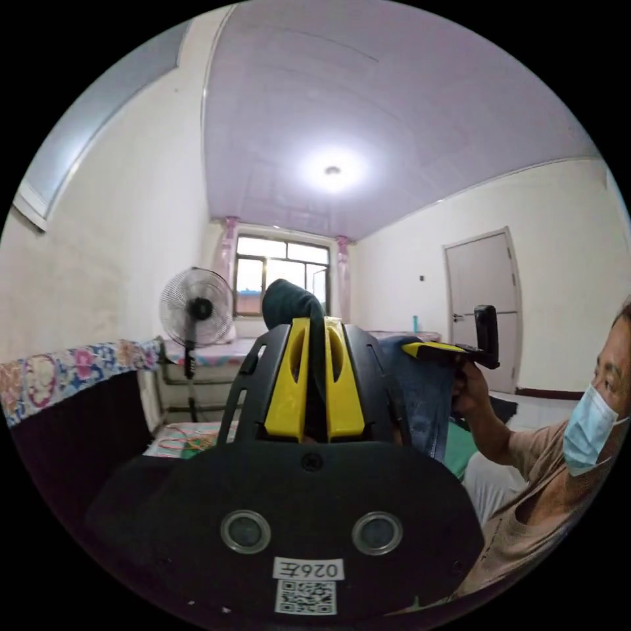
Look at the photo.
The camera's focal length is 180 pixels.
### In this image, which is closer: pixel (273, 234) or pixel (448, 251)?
pixel (448, 251)

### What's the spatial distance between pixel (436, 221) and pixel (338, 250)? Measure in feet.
6.7 ft

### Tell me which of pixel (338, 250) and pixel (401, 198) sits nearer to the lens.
pixel (401, 198)

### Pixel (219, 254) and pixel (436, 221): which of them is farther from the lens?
pixel (219, 254)

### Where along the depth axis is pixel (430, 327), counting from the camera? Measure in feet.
8.4 ft

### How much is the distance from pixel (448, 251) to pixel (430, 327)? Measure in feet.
3.9 ft

